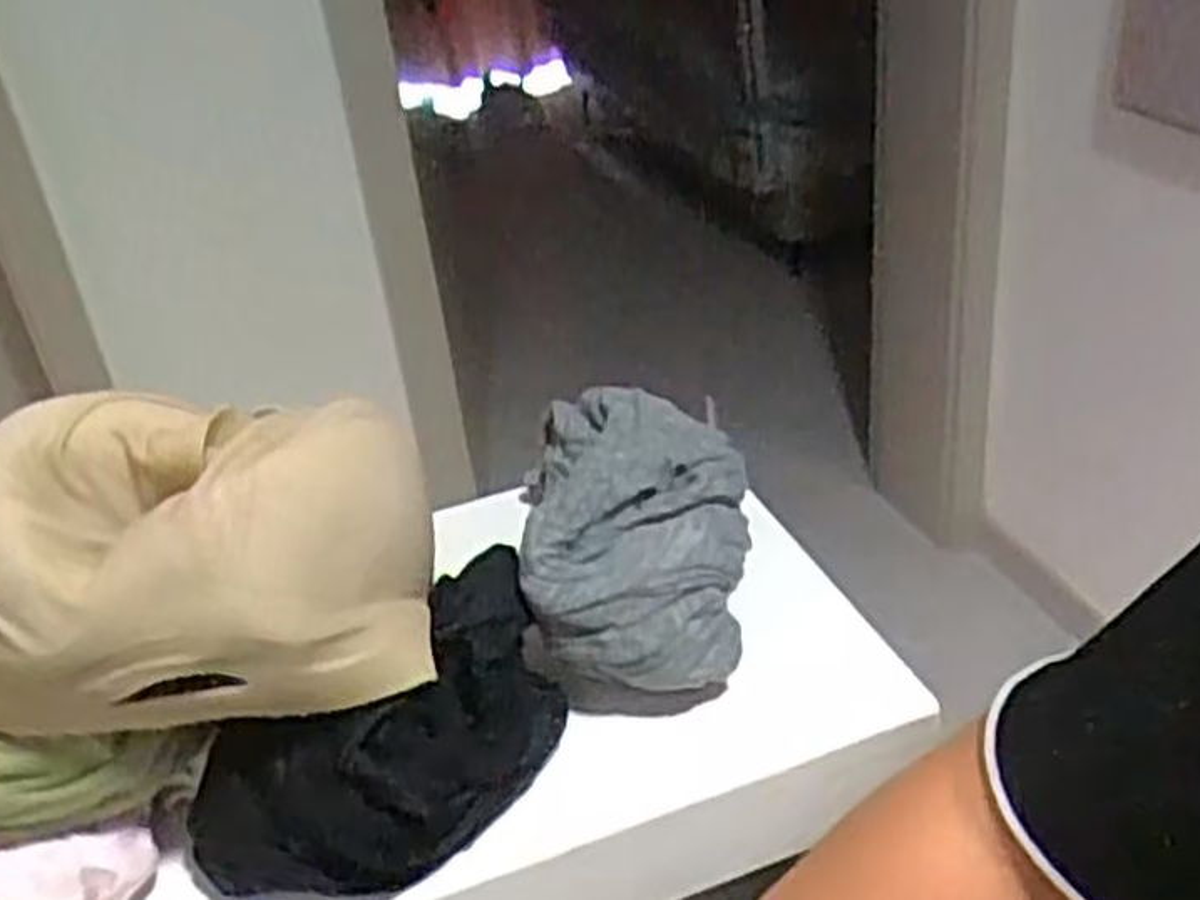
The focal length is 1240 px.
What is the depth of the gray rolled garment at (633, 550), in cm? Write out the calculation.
Edge pixels: (633, 388), (635, 717)
Physical size ≈ 11.7 cm
Size in the image = √((635 - 633)² + (717 - 388)²) = 329 px
Distance = focal length · physical size / size in the image = 1240 · 11.7 / 329 = 44.1 cm
